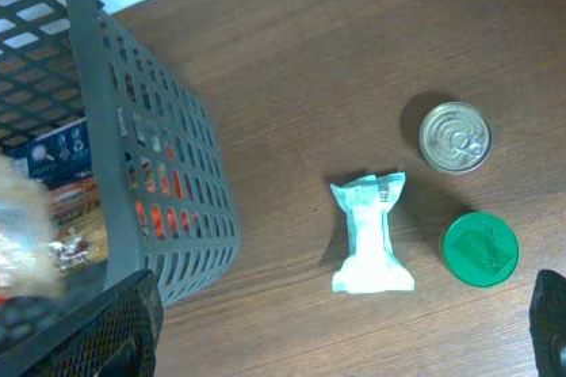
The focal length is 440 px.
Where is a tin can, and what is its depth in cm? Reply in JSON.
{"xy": [455, 134], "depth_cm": 46.3}
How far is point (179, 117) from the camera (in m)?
0.412
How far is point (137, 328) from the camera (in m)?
0.085
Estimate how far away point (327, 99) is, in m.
0.527
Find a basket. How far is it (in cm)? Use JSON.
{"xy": [31, 60], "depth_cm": 40.9}
